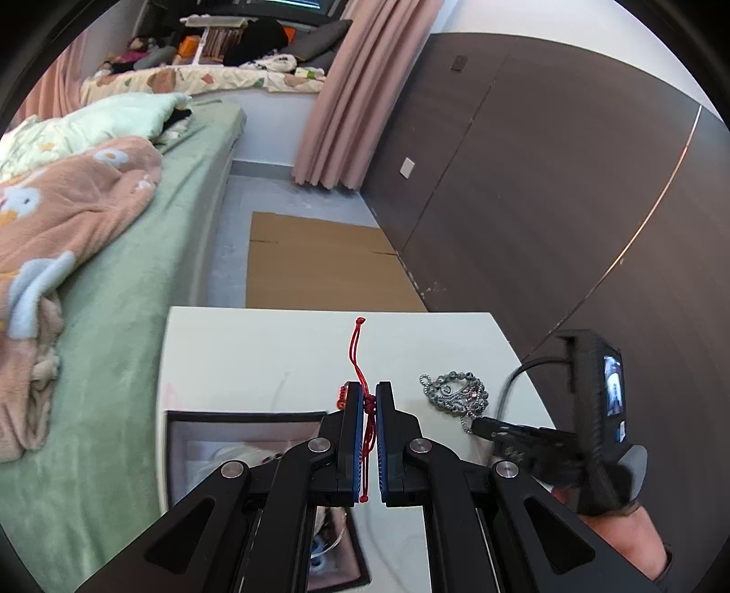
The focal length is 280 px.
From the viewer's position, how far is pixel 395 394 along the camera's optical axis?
0.880 feet

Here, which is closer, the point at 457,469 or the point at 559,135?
the point at 457,469

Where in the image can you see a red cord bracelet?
(369, 405)

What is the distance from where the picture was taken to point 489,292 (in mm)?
830

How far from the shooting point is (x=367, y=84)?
1044mm

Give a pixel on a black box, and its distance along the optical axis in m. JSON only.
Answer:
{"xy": [237, 418], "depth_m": 0.149}

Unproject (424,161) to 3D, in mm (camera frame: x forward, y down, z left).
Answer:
(1094, -693, -256)

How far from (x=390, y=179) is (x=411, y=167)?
187 millimetres

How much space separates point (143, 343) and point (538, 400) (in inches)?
18.75

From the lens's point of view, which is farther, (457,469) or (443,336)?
(443,336)

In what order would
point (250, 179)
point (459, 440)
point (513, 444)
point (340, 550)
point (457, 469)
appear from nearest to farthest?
point (457, 469), point (340, 550), point (513, 444), point (459, 440), point (250, 179)

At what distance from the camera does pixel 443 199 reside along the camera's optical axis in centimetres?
101.1

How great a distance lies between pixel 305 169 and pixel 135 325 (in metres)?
1.41

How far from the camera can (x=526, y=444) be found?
0.16 metres

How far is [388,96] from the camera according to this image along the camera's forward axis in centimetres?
114.6

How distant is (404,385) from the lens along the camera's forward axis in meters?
0.28

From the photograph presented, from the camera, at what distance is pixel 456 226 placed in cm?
95.4

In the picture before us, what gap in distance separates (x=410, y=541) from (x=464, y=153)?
1119 millimetres

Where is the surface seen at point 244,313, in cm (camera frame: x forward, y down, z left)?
(26.4, -0.4, 12.3)
